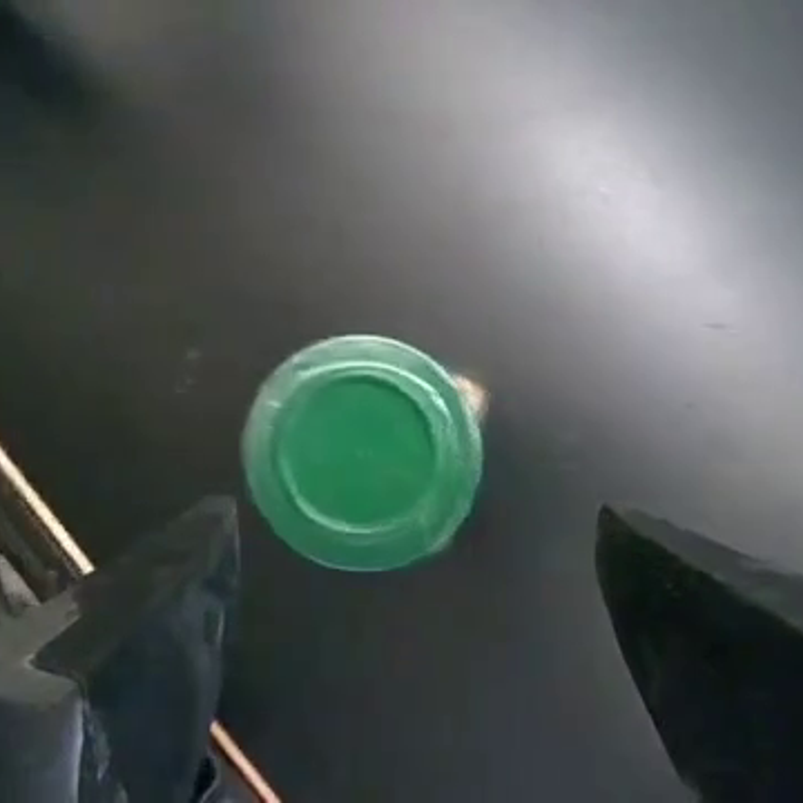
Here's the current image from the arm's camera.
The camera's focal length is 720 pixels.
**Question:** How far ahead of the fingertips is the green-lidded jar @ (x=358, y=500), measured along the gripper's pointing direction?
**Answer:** around 23 mm

